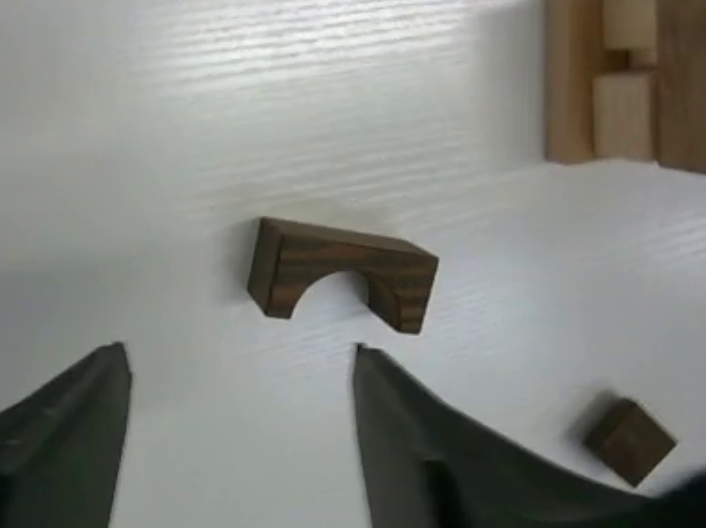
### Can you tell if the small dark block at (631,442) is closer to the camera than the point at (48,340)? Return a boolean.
false

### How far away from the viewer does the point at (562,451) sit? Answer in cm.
Estimated at 33.8 cm.

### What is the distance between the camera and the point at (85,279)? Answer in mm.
I'd say 242 mm.

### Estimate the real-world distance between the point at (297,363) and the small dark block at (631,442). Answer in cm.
Close to 15.6 cm.

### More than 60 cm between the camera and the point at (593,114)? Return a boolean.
false

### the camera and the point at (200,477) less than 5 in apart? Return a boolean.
false

